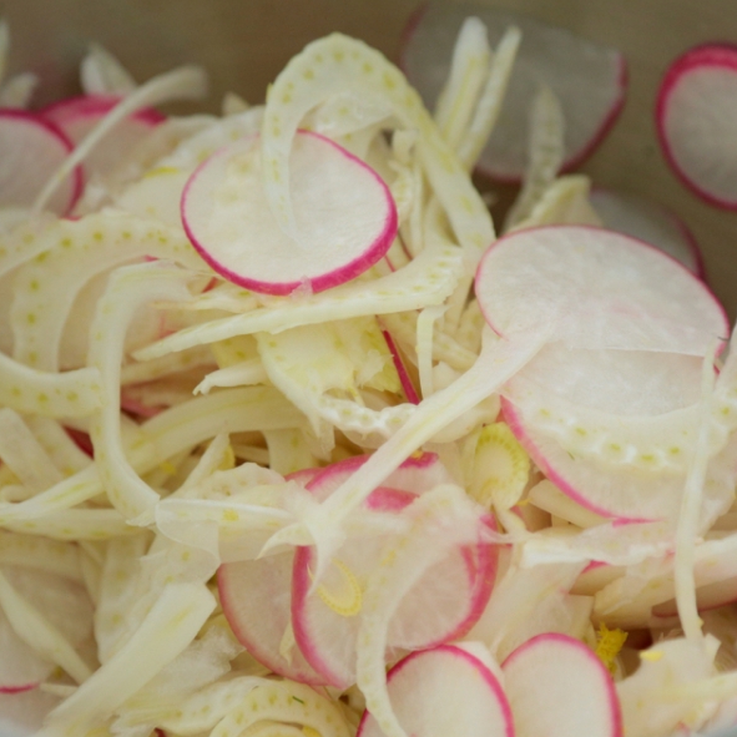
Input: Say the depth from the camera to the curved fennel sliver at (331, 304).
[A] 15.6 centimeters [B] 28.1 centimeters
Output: [B]
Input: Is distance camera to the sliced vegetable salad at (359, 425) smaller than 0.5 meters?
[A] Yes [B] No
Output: [A]
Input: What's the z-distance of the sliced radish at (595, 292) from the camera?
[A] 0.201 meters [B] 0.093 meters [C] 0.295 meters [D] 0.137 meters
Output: [C]
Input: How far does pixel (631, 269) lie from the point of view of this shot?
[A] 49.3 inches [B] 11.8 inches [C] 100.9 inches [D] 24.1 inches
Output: [B]
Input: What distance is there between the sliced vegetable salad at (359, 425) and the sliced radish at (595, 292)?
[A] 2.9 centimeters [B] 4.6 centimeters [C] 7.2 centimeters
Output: [B]
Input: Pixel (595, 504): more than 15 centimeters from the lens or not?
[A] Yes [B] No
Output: [A]
